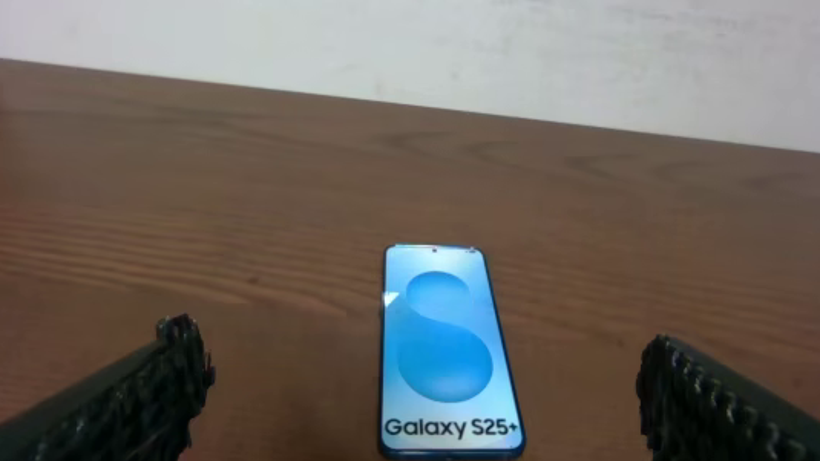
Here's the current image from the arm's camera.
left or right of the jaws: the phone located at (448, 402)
right
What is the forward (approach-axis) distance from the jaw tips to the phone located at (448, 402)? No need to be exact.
about 12 cm
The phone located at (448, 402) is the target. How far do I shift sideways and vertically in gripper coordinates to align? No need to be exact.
right: 1 cm and down: 15 cm
